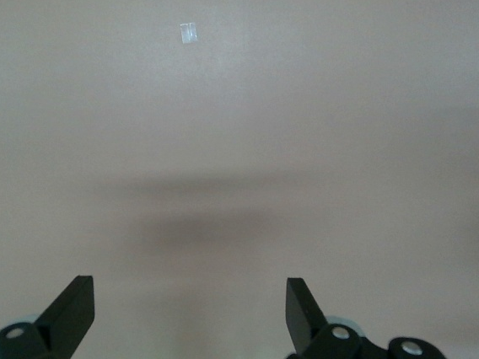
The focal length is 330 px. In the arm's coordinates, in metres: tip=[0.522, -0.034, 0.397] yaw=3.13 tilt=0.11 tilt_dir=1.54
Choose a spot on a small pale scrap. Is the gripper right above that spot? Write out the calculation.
Small pale scrap: pixel (189, 36)
Where the gripper would land: (206, 150)
Error right in the image ≈ -0.023 m
Error up in the image ≈ 0.185 m
Image right, in the arm's axes = (cos(yaw), sin(yaw)) = (cos(3.13), sin(3.13)) = (-1.000, 0.012)
Image up, in the arm's axes = (-sin(yaw), cos(yaw)) = (-0.012, -1.000)
Move = error right · image right + error up · image up = -0.023 · (-1.000, 0.012) + 0.185 · (-0.012, -1.000) = (0.021, -0.185) m
Goal = tip + move = (0.522, -0.034) + (0.021, -0.185) = (0.543, -0.219) m
Distance to move = √(0.021² + (-0.185)²) = 0.186 m
Lined up (within 0.02 m)? 0.186 ≥ 0.02, so no
